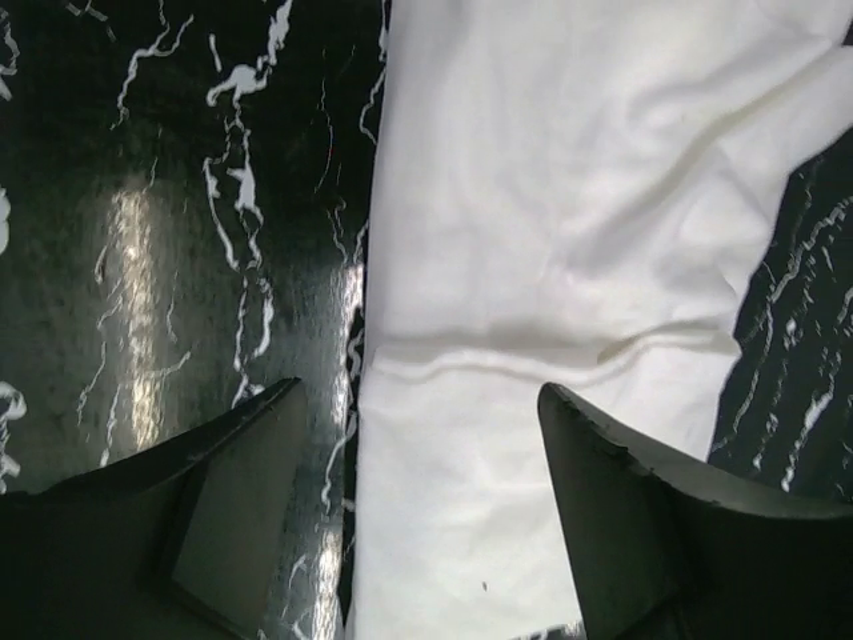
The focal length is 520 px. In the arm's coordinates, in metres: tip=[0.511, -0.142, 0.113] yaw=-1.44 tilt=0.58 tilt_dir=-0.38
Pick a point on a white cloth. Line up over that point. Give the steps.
White cloth: pixel (560, 240)
Spot straight below the gripper: (362, 298)
Error right in the image ≈ 0.090 m
Error up in the image ≈ 0.023 m
Image right, in the arm's axes = (cos(yaw), sin(yaw)) = (cos(-1.44), sin(-1.44)) = (0.130, -0.991)
Image up, in the arm's axes = (-sin(yaw), cos(yaw)) = (0.991, 0.130)
Move = error right * image right + error up * image up = 0.090 * (0.130, -0.991) + 0.023 * (0.991, 0.130) = (0.034, -0.086) m
Target = tip + move = (0.511, -0.142) + (0.034, -0.086) = (0.545, -0.228) m
Length of the move = sqrt(0.034^2 + (-0.086)^2) = 0.092 m
Lined up to begin with (within 0.02 m)? 0.092 >= 0.02, so no
